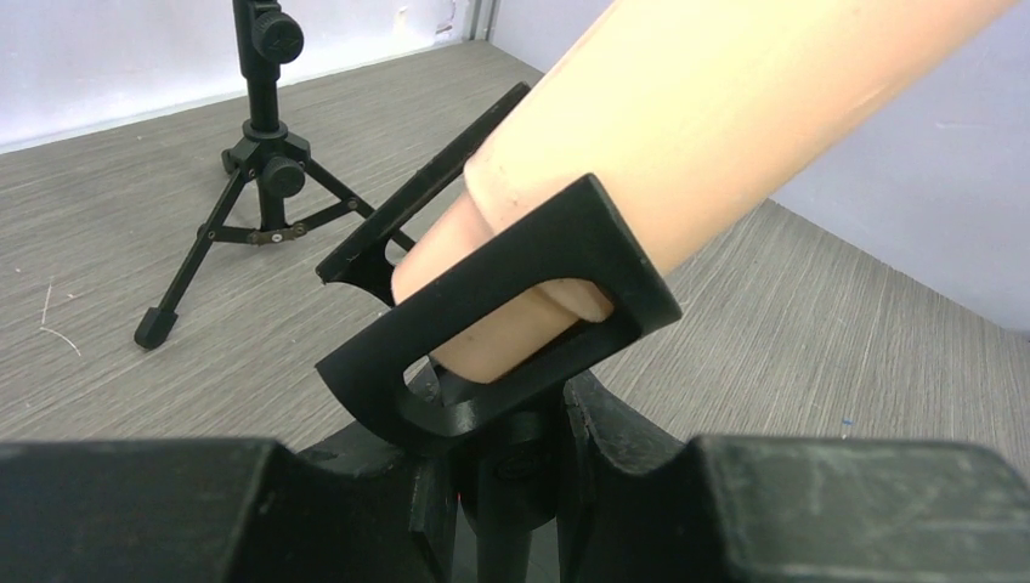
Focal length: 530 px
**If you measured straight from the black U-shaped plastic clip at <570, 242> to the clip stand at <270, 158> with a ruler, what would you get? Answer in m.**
0.270

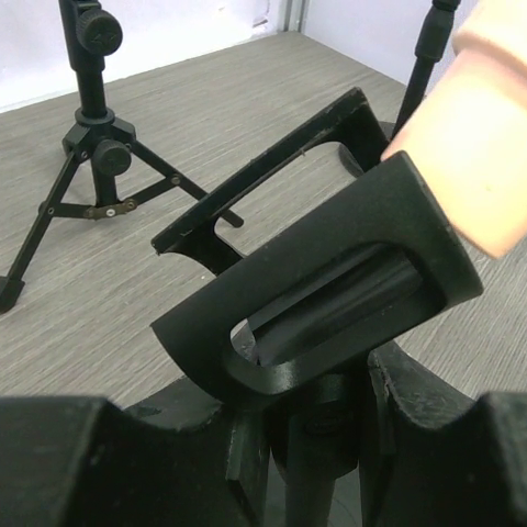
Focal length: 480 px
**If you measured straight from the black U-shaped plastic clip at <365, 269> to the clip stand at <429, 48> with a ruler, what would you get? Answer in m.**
0.376

